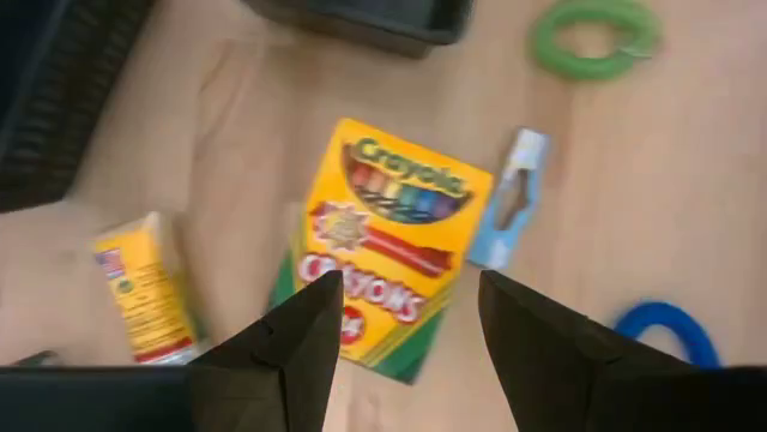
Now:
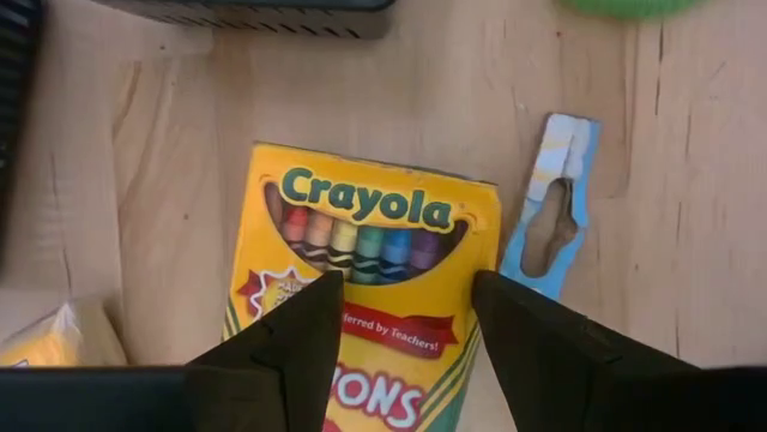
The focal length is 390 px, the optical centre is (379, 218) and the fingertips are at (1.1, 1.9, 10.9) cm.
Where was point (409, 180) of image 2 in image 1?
[439, 160]
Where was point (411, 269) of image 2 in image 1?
[431, 216]
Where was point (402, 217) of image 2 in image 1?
[430, 183]
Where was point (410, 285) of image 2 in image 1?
[428, 226]
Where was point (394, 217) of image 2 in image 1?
[426, 182]
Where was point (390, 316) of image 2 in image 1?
[411, 245]
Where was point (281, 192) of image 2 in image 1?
[353, 152]
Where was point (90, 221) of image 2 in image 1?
[169, 154]
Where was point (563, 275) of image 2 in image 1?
[519, 231]
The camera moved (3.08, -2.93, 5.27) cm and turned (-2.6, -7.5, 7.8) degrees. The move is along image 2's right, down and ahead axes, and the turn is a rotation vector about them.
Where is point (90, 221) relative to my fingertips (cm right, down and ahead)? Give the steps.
In image 1: (169, 154)
Lens distortion: small
Corrected for the turn = (169, 154) rotated by (2.6, 7.5, -7.8) degrees = (222, 164)
Shift in x = 222 - 90 = 132 px
Pixels from centre = 222 - 379 = -157 px
Depth = (focal length * move right - pixels from centre * move ahead) / shift = (390 * 3.08 - (-157) * 5.27) / 132 = (1201.2 - (-827.39)) / 132 = 2028.59 / 132 = 15.4 cm
Right of the camera ~ -11.6 cm
Down from the camera ~ 0.1 cm
Offset = (right, down, depth) - fingertips = (-11.6, 0.1, 15.4) - (1.1, 1.9, 10.9) = (-12.7, -1.8, 4.5) cm
Would the fingertips close on that exact spot? no
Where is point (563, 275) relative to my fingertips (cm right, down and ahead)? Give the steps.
In image 1: (519, 231)
Lens distortion: small
Corrected for the turn = (519, 231) rotated by (2.6, 7.5, -7.8) degrees = (579, 190)
Shift in y = 190 - 275 = -85 px
Pixels from centre = 190 - 218 = -28 px
Depth = (focal length * move down - pixels from centre * move ahead) / shift = (390 * (-2.93) - (-28) * 5.27) / (-85) = (-1142.7 - (-147.56)) / (-85) = -995.14 / (-85) = 11.7 cm
Right of the camera = (x - centre x) * depth / focal length = (563 - 379) * 11.7 / 390 = 5.5 cm
Down from the camera = (y - centre y) * depth / focal length = (275 - 218) * 11.7 / 390 = 1.7 cm
Offset = (right, down, depth) - fingertips = (5.5, 1.7, 11.7) - (1.1, 1.9, 10.9) = (4.4, -0.2, 0.8) cm
Would the fingertips close on that exact spot? maybe
